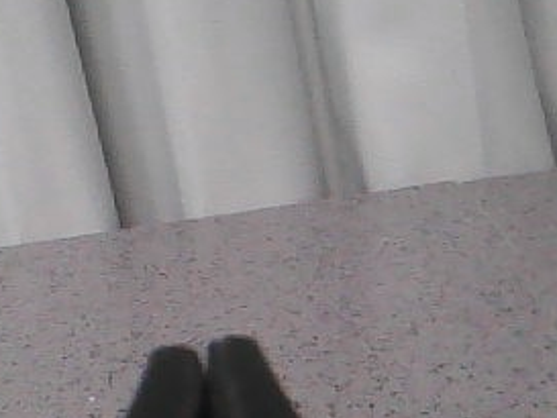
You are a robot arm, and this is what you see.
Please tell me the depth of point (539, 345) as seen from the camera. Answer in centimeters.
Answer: ~47.5 cm
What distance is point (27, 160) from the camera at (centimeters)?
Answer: ~64.1 cm
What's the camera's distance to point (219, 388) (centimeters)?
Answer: ~10.1 cm
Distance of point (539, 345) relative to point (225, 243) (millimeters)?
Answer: ~216 mm
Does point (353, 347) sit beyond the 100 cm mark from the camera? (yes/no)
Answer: no
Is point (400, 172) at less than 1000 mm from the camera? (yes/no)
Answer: yes
